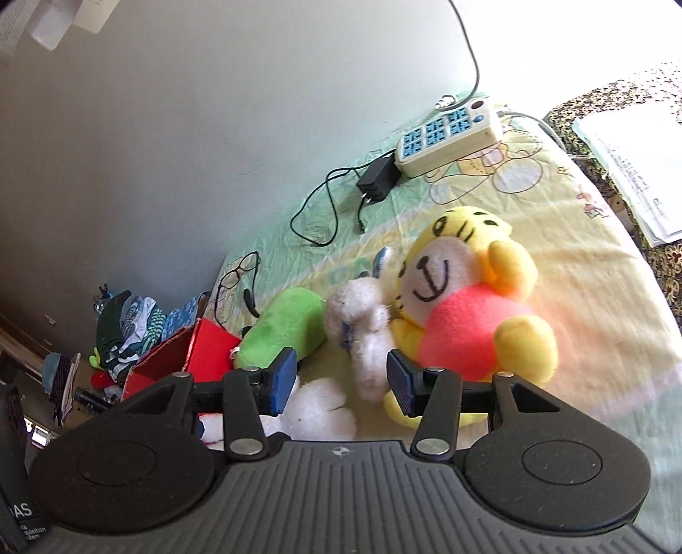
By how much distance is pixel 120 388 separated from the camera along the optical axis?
38.92 inches

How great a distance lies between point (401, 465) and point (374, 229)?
0.413 metres

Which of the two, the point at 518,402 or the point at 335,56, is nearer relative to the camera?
the point at 518,402

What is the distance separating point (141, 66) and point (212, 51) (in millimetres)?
170

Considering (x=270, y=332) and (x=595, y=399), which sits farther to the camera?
(x=270, y=332)

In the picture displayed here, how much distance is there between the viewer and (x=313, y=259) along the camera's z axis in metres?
0.518

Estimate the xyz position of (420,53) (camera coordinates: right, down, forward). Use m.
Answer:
(0.140, -0.405, 0.460)

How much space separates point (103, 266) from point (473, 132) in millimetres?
1183

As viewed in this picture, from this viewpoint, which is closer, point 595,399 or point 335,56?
point 595,399

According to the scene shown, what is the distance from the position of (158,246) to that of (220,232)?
9.10 inches

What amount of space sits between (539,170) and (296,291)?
32.2 centimetres

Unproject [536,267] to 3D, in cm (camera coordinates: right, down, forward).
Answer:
(17.6, -0.8, 25.0)

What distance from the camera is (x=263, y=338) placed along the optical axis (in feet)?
1.130

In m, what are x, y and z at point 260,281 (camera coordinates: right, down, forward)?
(-0.161, 0.008, 0.607)

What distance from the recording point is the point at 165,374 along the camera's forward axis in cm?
48.1

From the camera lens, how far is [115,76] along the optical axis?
45.4cm

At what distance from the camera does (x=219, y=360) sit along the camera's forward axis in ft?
1.130

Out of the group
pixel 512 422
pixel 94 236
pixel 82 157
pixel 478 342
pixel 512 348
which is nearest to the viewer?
pixel 512 422

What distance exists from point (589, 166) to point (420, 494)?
0.563 m

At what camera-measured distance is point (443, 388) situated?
0.083m

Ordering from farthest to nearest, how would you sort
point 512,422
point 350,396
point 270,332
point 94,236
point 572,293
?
point 94,236, point 270,332, point 350,396, point 572,293, point 512,422

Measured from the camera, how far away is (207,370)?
32.3 cm

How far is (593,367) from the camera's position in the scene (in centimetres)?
17.2
